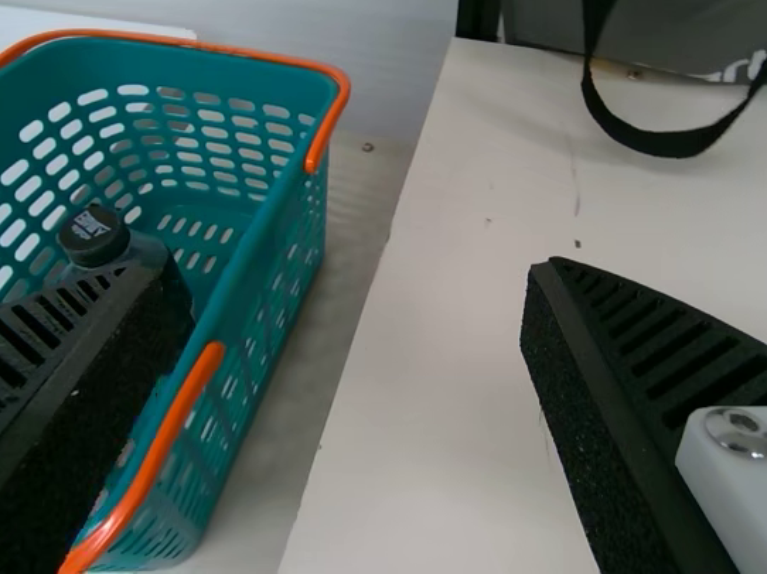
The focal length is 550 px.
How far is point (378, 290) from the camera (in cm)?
35.7
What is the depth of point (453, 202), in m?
0.403
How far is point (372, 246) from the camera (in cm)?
55.1
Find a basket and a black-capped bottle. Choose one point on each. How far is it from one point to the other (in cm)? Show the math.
Basket: pixel (289, 236), depth ≈ 37.4 cm
Black-capped bottle: pixel (94, 236), depth ≈ 35.2 cm
Difference in the image plane ≈ 12.2 cm
Depth difference = 37.4 - 35.2 = 2.2 cm
Distance = √(difference in the image plane² + depth difference²) = √(12.2² + 2.2²) = 12.4 cm
